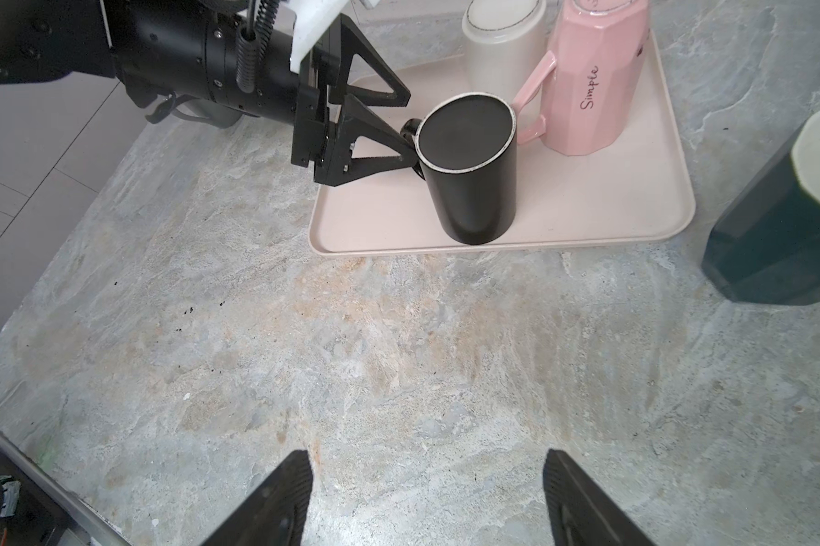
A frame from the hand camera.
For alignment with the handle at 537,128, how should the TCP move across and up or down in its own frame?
The gripper should go 113 mm to the right and 83 mm up.
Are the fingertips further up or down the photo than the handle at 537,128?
The fingertips are further down in the photo.
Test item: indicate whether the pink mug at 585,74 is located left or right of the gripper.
That's right.
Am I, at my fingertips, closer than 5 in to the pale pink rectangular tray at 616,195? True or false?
False.
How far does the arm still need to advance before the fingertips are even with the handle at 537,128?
About 299 mm along the axis.
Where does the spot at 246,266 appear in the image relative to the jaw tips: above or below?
The spot at 246,266 appears above the jaw tips in the image.
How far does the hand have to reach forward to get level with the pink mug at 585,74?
Estimated 242 mm.
